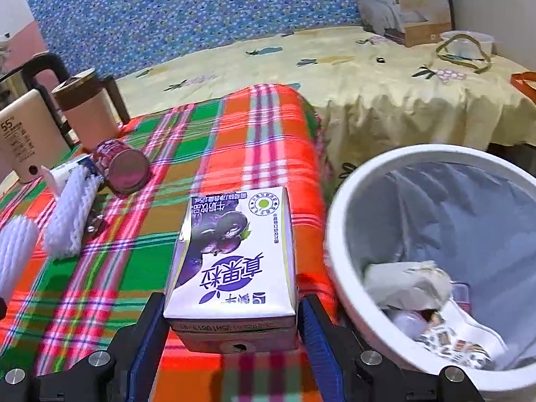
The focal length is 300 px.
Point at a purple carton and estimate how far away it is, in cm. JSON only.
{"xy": [232, 293], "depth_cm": 10.5}
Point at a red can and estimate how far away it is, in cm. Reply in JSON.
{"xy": [124, 166], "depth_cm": 30.6}
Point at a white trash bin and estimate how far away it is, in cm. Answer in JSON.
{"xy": [460, 208], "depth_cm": 24.8}
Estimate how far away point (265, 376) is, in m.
0.145
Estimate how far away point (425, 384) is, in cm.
6.2
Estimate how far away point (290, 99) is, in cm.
41.4
